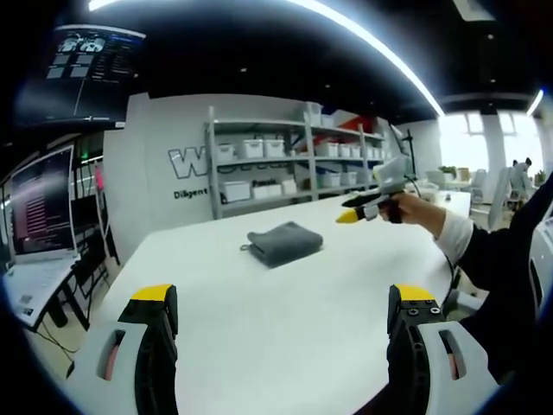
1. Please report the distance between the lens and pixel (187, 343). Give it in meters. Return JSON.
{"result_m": 0.196}
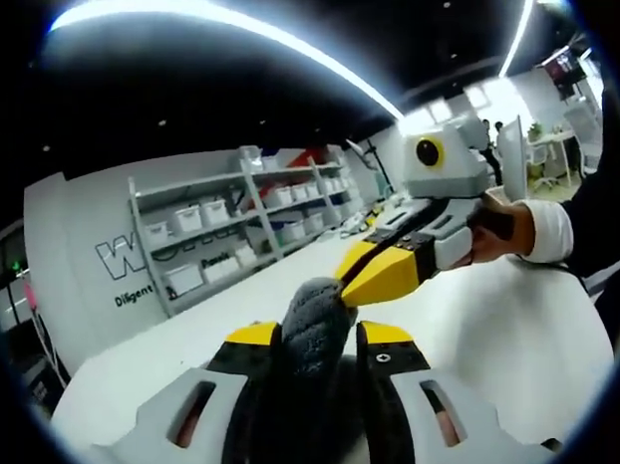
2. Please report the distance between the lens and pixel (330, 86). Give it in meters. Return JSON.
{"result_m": 2.836}
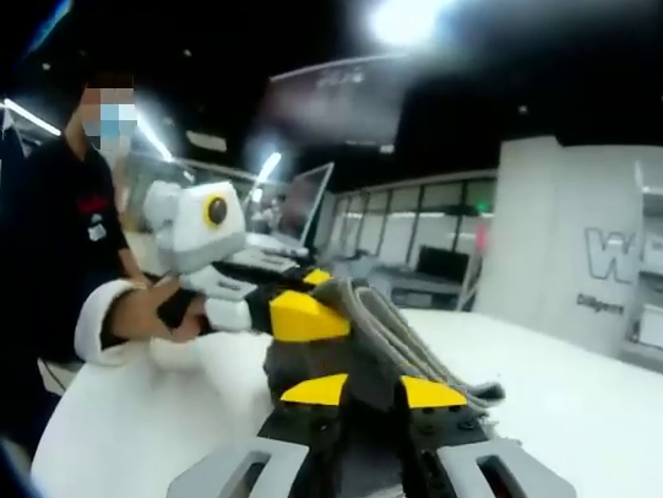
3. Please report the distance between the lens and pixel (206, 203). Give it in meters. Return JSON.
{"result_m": 0.176}
